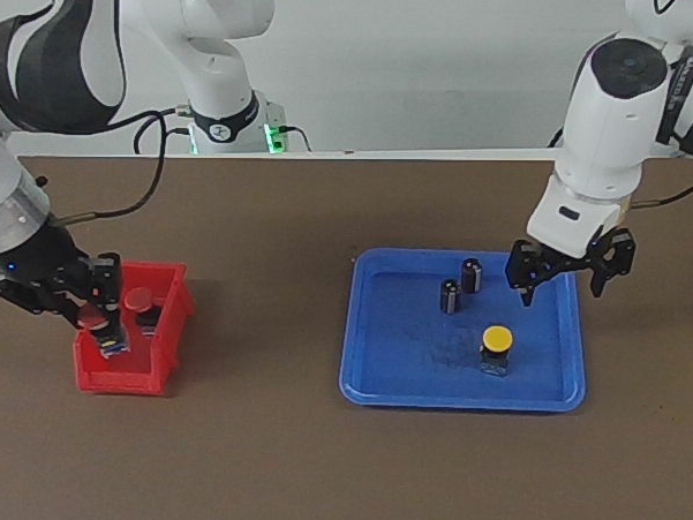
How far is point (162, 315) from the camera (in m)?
0.964
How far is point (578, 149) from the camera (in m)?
0.668
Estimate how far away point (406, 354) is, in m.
1.013
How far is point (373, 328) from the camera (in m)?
1.036
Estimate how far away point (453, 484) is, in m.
0.904
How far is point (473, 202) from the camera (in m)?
1.186
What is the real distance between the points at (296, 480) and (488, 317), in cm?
35.7
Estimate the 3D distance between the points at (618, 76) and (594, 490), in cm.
52.4
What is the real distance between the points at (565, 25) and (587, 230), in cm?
121.7
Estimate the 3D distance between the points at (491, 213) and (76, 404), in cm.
68.1
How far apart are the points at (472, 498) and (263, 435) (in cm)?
28.8
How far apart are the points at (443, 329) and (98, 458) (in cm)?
49.0
